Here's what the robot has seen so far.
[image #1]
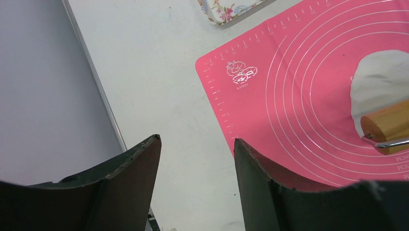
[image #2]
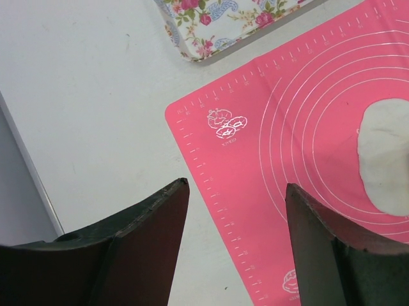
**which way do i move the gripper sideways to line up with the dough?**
right

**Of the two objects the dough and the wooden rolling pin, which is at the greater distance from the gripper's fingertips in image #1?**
dough

